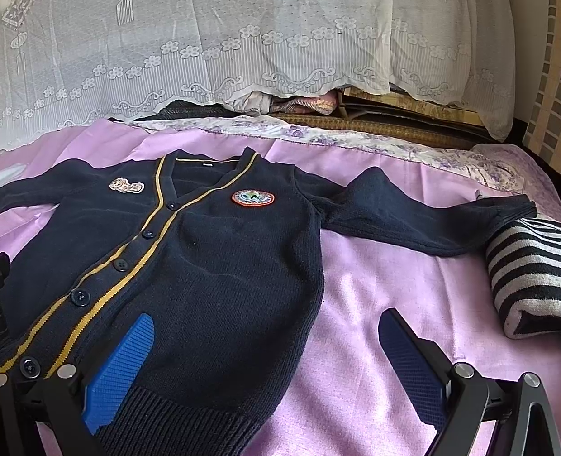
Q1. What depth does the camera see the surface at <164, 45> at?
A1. 22.5 inches

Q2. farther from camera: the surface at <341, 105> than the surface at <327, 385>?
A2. Yes

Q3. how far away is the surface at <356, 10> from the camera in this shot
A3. 18.9 inches

